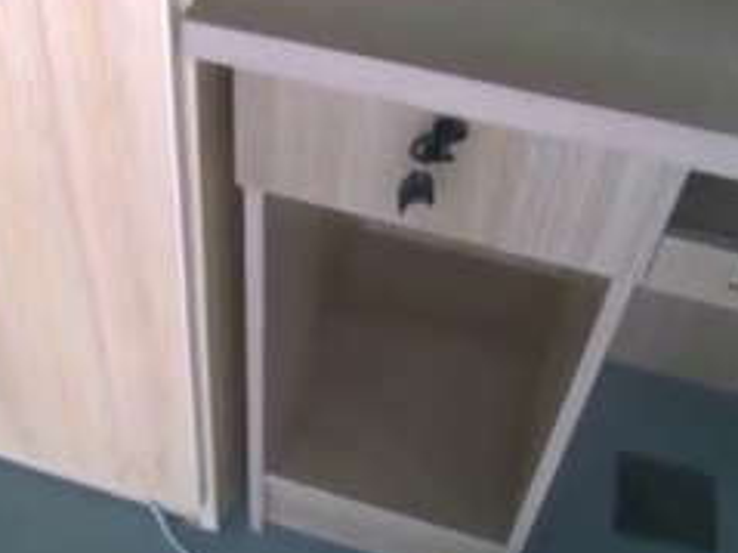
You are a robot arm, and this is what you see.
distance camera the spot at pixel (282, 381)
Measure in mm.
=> Looks like 985 mm.
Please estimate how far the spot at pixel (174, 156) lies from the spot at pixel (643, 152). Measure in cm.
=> I get 30.1 cm.
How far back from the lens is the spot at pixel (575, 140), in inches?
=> Roughly 23.9 in.
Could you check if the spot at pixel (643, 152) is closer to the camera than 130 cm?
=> yep
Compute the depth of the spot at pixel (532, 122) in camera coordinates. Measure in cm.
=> Approximately 60.4 cm.
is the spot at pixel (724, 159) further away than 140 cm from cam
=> nope
